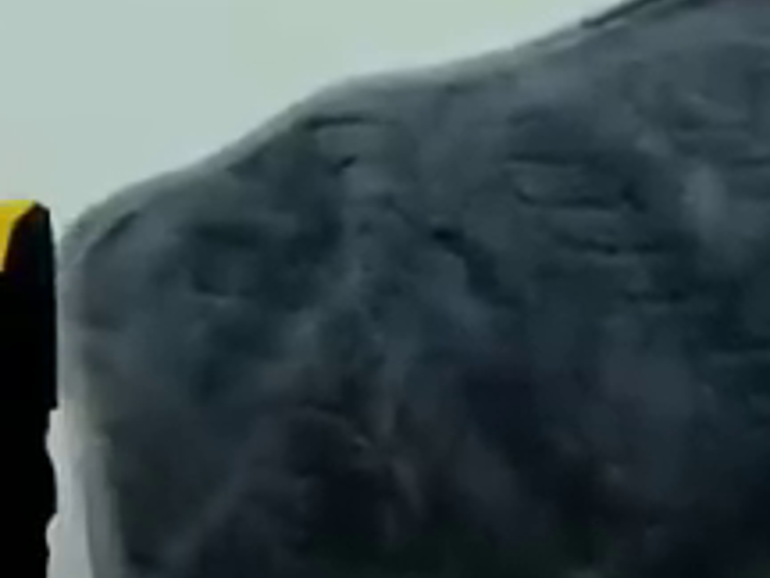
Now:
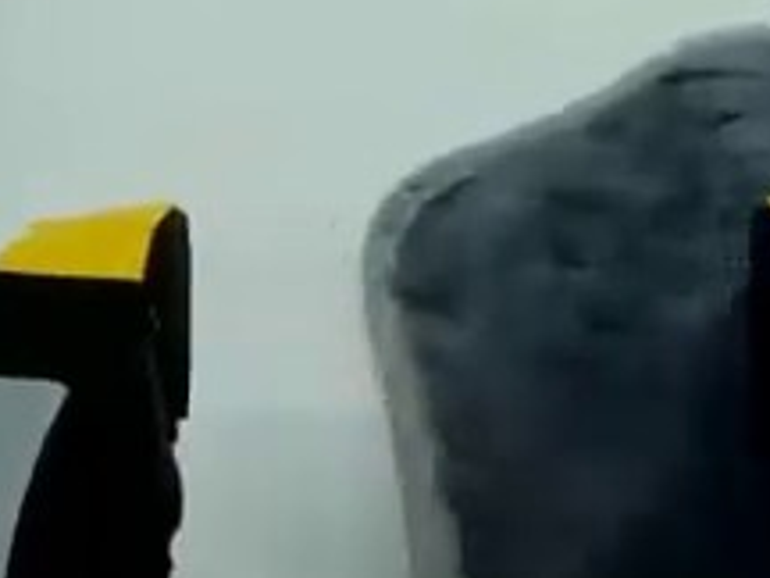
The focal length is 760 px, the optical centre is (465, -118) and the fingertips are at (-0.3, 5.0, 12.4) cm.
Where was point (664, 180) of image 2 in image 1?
[298, 218]
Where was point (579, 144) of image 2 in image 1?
[228, 184]
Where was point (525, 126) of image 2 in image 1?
[190, 165]
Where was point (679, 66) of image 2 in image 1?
[315, 112]
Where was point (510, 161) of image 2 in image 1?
[170, 198]
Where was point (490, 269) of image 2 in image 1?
[147, 295]
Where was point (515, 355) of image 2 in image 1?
[166, 368]
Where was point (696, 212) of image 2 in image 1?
[329, 247]
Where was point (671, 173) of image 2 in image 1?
[305, 211]
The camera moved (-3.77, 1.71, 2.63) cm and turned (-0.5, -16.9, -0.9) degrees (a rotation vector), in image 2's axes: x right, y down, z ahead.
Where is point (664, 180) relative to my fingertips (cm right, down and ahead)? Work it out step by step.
Match in image 1: (298, 218)
Lens distortion: too large to triangulate
Depth ≈ 16.7 cm
Right of the camera ≈ 4.8 cm
Down from the camera ≈ 7.1 cm
From the fingertips = (right, down, depth) - fingertips = (4.8, 7.1, 16.7) - (-0.3, 5.0, 12.4) = (5.1, 2.1, 4.3) cm
Between the fingers? no
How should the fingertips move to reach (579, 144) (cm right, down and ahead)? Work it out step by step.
Match in image 1: (228, 184)
Lens distortion: too large to triangulate
Depth ≈ 18.4 cm
Right of the camera ≈ 2.9 cm
Down from the camera ≈ 6.7 cm
From the fingertips = (right, down, depth) - fingertips = (2.9, 6.7, 18.4) - (-0.3, 5.0, 12.4) = (3.2, 1.7, 6.0) cm
Between the fingers? no
